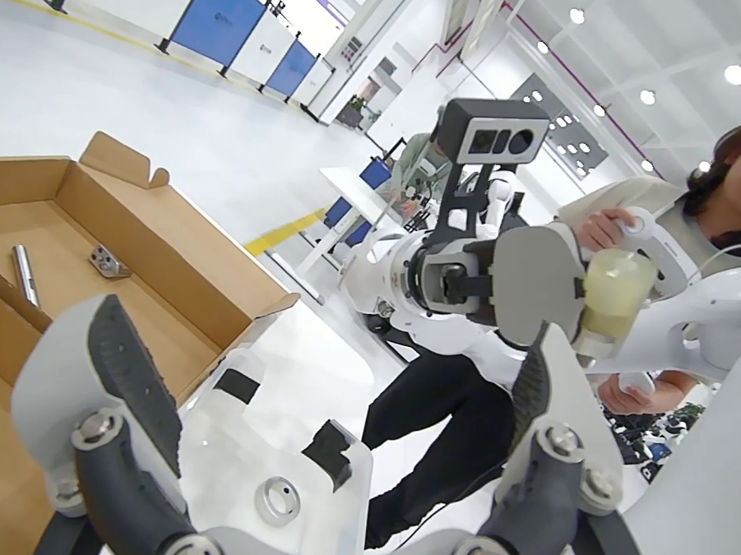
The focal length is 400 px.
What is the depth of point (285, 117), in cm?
539.8
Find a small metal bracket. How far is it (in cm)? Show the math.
Pixel: (106, 265)
Endpoints: (93, 251), (122, 278)
Span in the image = √((122 - 93)² + (278 - 251)²) = 40 px
Real span ≈ 5.0 cm
Depth = focal length · real span / span in the image = 400 · 5.0 / 40 = 50.0 cm
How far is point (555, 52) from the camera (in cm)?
574.4
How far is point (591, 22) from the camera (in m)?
4.874
